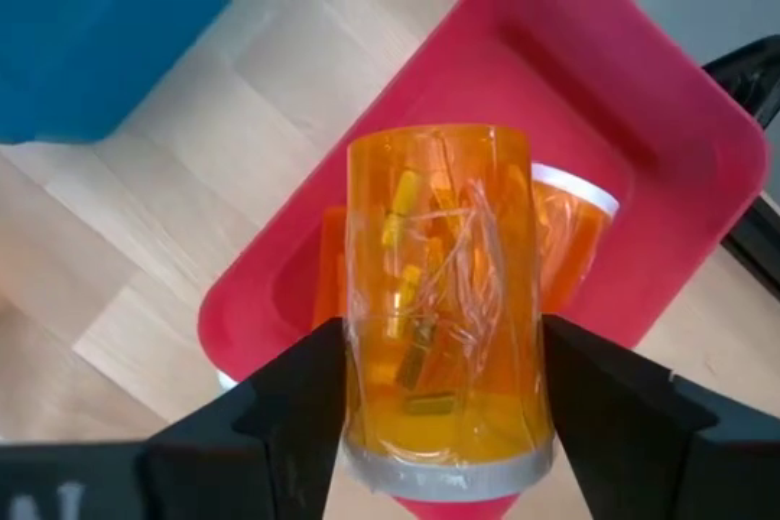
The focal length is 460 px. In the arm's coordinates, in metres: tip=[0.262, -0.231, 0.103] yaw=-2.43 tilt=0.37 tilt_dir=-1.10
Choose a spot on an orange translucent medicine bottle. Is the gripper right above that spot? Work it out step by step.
Orange translucent medicine bottle: at (448, 435)
Where the gripper would land: (450, 337)
Offset right in the picture ≈ -0.005 m
Offset up in the picture ≈ -0.012 m
Picture right, in the arm's axes = (cos(yaw), sin(yaw)) = (cos(-2.43), sin(-2.43)) = (-0.757, -0.653)
Picture up, in the arm's axes = (-sin(yaw), cos(yaw)) = (0.653, -0.757)
Move = offset right × picture right + offset up × picture up = -0.005 × (-0.757, -0.653) + (-0.012) × (0.653, -0.757) = (-0.004, 0.012) m
New position = tip + move = (0.262, -0.231) + (-0.004, 0.012) = (0.258, -0.219) m
Length of the move = √((-0.004)² + 0.012²) = 0.013 m
Lined up (within 0.02 m)? 0.013 < 0.02, so yes
